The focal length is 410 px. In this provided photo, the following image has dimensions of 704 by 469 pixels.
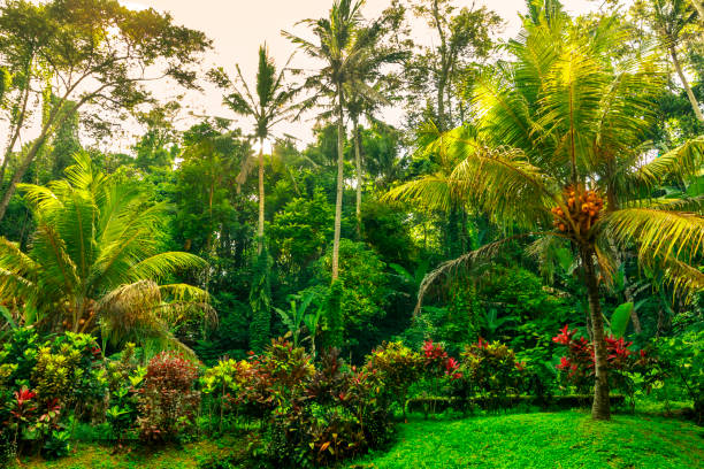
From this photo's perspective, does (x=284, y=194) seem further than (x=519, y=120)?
Yes

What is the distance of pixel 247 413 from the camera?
556 centimetres

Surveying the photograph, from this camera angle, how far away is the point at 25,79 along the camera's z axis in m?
14.7

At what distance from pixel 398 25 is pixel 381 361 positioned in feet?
61.6

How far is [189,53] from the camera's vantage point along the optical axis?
47.1 ft

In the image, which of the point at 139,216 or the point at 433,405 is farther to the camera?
the point at 139,216

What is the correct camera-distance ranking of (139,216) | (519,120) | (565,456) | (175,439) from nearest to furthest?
1. (565,456)
2. (175,439)
3. (519,120)
4. (139,216)

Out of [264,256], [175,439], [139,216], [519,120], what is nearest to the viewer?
[175,439]

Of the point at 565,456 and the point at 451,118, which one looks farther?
the point at 451,118

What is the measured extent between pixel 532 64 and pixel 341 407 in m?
5.41

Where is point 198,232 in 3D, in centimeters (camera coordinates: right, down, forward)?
(-747, -8, 2008)

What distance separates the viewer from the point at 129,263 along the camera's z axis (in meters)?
7.78

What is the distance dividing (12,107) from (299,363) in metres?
17.7

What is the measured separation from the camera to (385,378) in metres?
5.99

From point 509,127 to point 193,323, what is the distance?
1740 centimetres

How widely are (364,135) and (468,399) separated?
22.4m

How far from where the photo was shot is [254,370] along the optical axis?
18.8 ft

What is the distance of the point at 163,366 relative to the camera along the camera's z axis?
5395 mm

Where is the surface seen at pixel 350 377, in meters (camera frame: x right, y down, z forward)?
(-0.02, 1.90, 5.48)

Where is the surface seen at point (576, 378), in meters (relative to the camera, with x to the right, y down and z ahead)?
(3.45, 2.22, 6.33)

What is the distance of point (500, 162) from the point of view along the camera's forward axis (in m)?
5.21

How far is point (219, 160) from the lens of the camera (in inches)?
872

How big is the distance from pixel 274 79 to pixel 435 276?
57.1 feet
